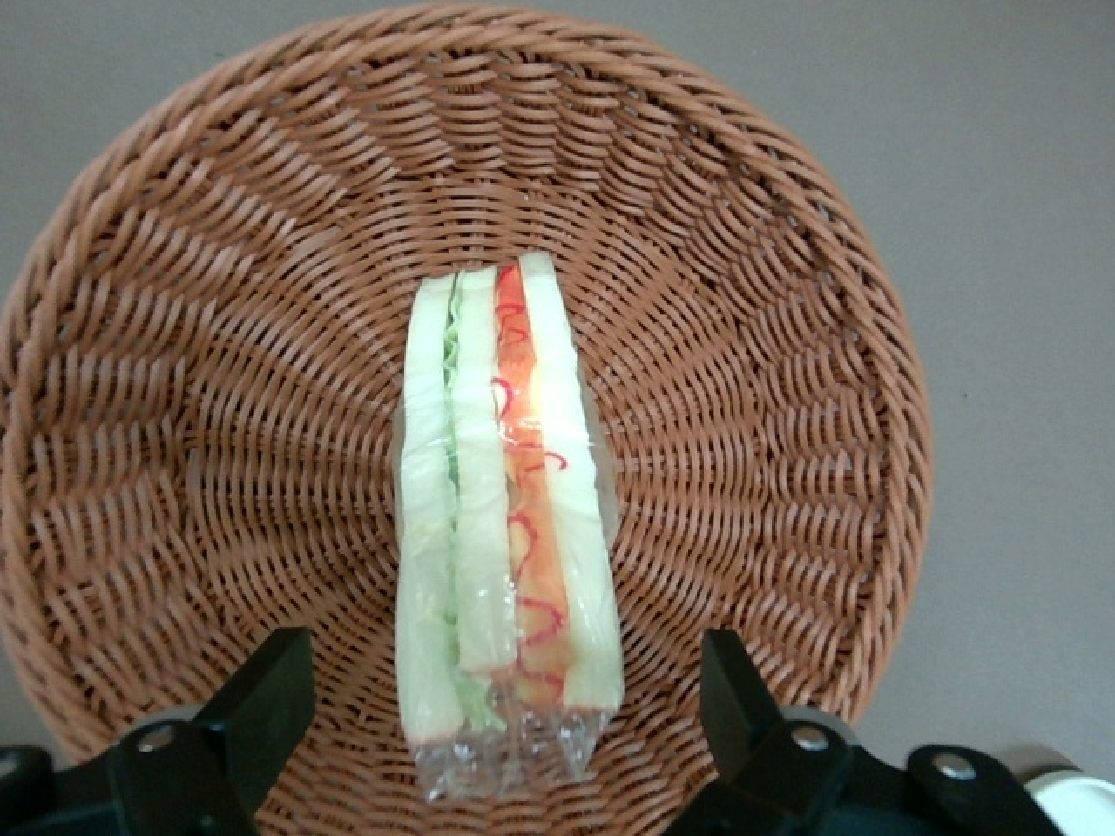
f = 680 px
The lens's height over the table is 265 millimeters.
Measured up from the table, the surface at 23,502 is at 53 millimeters.
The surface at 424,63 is 51 millimeters above the table.
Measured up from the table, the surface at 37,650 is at 57 millimeters.
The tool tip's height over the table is 105 millimeters.
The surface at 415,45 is 57 millimeters above the table.
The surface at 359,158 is 28 millimeters above the table.
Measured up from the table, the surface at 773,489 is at 19 millimeters.
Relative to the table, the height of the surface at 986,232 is 0 millimeters.
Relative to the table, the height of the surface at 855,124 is 0 millimeters.
